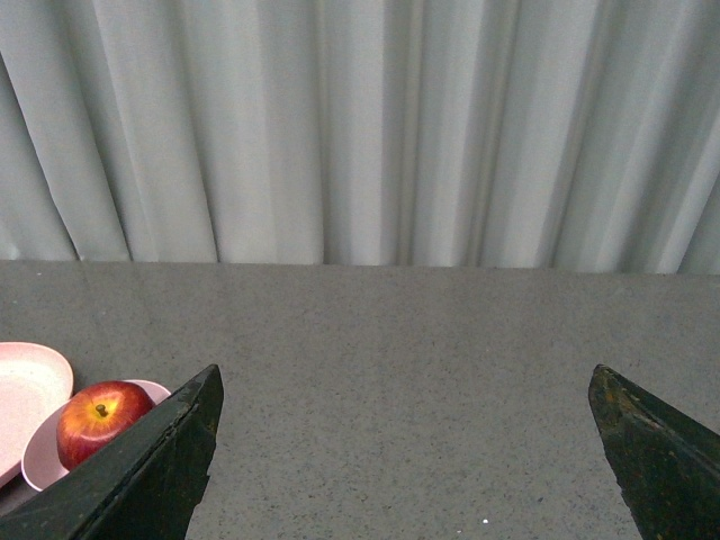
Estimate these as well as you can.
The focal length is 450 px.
Input: Quick one: depth of point [190, 56]? Use a full sentence.
Output: From the viewpoint of this photo, point [190, 56] is 59.6 cm away.
Input: How far apart, point to point, are point [525, 331] and point [263, 262]? Use a full sentence.
Output: The distance separating point [525, 331] and point [263, 262] is roughly 42.2 cm.
Input: Estimate depth: the plain pale curtain at [371, 124]. Use a full sentence. Write "n/a" for anything that's not in the picture.
Output: The photo places the plain pale curtain at [371, 124] at a depth of 63.0 cm.
